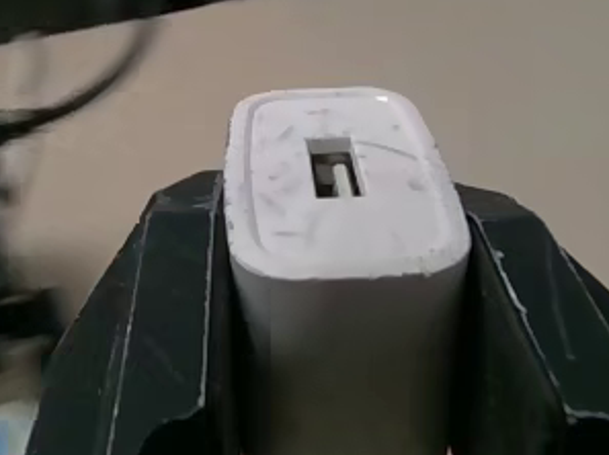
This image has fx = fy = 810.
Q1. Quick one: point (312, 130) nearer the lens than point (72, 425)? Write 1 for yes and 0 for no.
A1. 0

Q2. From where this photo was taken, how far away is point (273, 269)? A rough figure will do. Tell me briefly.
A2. The image puts point (273, 269) at a depth of 7 cm.

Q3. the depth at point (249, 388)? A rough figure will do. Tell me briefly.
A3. Along the camera's viewing axis, point (249, 388) is 8 cm out.

